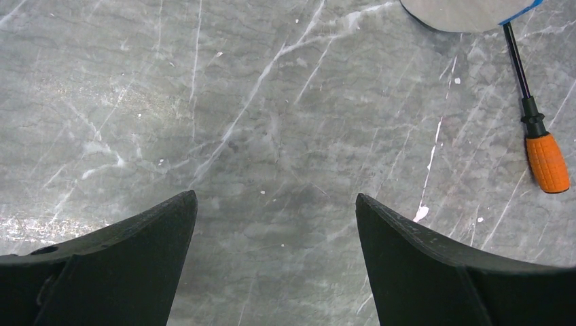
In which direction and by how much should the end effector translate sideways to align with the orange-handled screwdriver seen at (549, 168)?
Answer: My estimate is 27.4 centimeters to the right.
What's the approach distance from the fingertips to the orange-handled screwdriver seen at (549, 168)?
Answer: About 10.7 centimeters along the axis.
